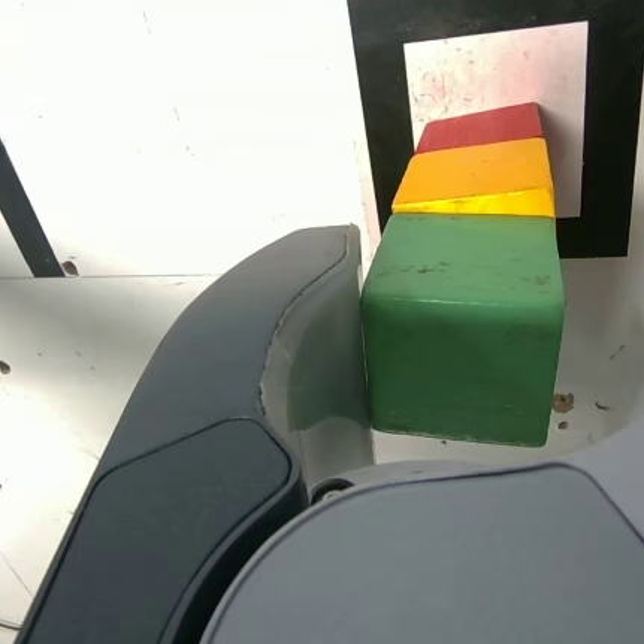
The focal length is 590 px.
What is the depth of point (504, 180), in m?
0.15
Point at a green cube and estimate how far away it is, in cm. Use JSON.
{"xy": [463, 296], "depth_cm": 11.4}
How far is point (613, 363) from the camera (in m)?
0.26
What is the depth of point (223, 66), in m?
0.22
